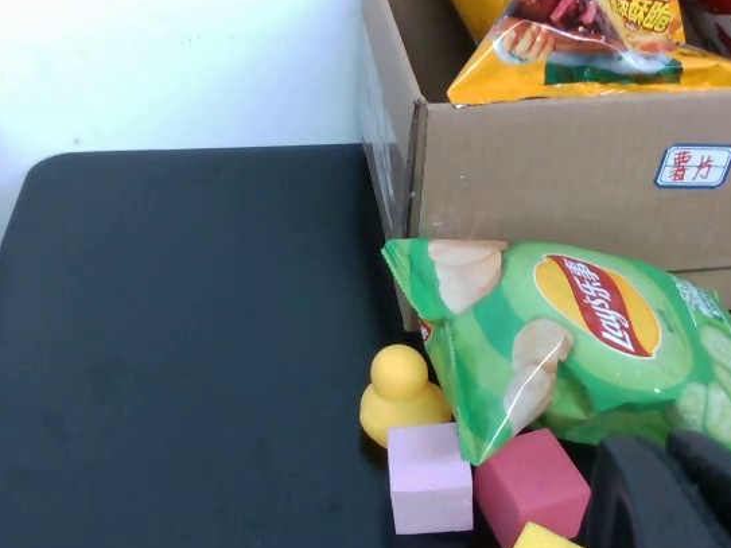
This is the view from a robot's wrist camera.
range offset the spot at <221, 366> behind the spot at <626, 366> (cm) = 9.4
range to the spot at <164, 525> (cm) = 37.6
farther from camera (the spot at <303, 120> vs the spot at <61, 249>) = spot at <303, 120>
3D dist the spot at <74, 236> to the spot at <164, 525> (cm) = 24.9
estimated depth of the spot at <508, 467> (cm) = 37.5
